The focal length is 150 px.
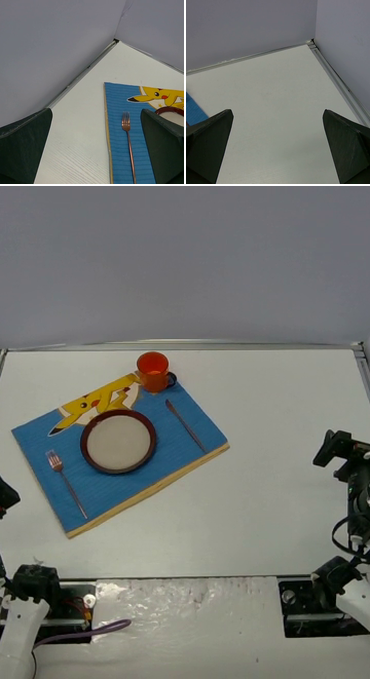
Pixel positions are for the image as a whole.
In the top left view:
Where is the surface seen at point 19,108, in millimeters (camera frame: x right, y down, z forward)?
(-191, 44, 407)

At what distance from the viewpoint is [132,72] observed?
624mm

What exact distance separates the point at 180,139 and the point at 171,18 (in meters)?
0.672

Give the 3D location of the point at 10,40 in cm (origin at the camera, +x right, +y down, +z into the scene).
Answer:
(-14.7, -9.2, 27.9)

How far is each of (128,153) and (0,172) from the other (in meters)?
0.376

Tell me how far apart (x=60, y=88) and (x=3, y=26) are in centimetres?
30.1

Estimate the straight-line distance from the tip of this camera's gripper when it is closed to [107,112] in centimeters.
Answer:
33.1

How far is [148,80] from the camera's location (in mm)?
606

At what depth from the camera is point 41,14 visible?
307 millimetres

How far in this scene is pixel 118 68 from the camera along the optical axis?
0.628 meters

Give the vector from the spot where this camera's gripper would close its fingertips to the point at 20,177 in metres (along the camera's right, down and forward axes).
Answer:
(-0.049, 0.035, -0.054)

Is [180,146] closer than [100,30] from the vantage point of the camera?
Yes

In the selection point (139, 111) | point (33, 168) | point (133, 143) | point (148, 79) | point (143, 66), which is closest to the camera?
point (33, 168)

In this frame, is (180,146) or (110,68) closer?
(180,146)

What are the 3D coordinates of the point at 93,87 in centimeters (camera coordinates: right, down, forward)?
(0.4, -1.6, 54.0)

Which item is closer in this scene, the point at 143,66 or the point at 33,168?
the point at 33,168

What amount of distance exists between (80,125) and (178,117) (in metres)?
0.340

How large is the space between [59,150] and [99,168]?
0.109 meters

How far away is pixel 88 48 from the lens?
578mm

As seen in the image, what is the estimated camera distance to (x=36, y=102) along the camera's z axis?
18.15 inches

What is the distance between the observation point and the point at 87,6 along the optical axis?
1.407 ft

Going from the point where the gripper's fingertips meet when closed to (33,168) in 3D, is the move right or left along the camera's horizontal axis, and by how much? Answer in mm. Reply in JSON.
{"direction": "left", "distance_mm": 48}

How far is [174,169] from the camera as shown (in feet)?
0.254

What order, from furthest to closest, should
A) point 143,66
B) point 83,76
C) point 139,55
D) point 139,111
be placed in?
point 139,55
point 143,66
point 83,76
point 139,111

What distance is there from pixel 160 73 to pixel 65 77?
41.8 cm

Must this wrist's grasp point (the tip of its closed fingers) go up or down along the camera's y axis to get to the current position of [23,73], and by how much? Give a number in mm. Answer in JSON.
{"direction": "up", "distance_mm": 62}

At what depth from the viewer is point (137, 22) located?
2.213 feet
